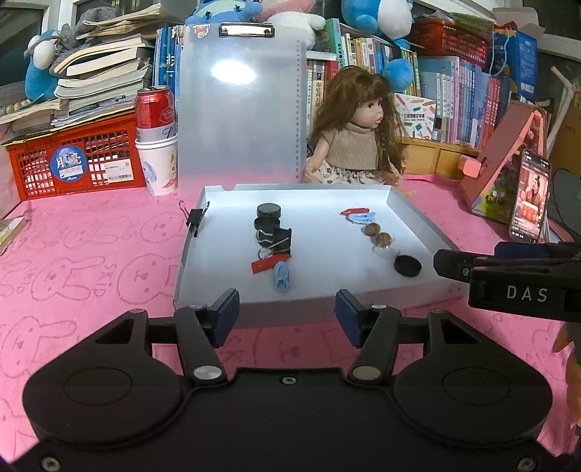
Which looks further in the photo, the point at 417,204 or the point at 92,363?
the point at 417,204

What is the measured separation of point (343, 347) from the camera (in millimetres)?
202

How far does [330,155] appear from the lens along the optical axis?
1.535 feet

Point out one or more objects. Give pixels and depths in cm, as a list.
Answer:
- shallow white tray (418,218): 35.1 cm
- blue clip (280,277): 25.6 cm

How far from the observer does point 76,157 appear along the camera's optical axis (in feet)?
1.31

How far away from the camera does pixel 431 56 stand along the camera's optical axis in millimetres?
509

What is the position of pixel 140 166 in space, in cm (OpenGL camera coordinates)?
(-27.3, 11.3, -43.9)

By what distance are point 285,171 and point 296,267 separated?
21.7 cm

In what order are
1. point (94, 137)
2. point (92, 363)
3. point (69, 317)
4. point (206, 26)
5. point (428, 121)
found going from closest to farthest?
point (92, 363), point (69, 317), point (206, 26), point (94, 137), point (428, 121)

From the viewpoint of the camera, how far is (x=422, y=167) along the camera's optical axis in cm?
56.1

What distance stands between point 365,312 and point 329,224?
10.49 inches

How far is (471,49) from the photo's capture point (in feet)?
1.51

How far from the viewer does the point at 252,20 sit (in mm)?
411

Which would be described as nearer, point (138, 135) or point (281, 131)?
point (138, 135)

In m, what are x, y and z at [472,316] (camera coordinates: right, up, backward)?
(0.196, -0.093, -0.229)

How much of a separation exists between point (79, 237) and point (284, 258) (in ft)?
0.97

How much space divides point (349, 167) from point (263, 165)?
15.1 centimetres

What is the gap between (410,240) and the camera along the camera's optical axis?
34.1 cm
